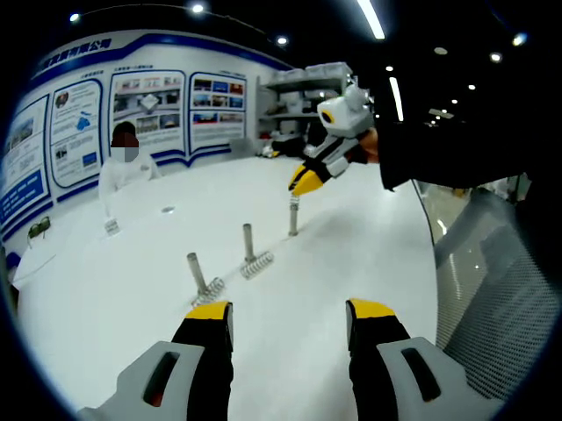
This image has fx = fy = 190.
Q1. how far away is the pins at (x=248, y=240) from the camera in this shot
Use centimetres.
A1. About 24.9 centimeters.

Q2. Looking at this photo, would you say pixel (x=241, y=203) is nearer to the camera than pixel (x=197, y=171)?
A2. yes

Q3. How much farther from the viewer is pixel (x=291, y=103) than pixel (x=423, y=314) (centimetres)?
A3. I'd say 231.5 centimeters.

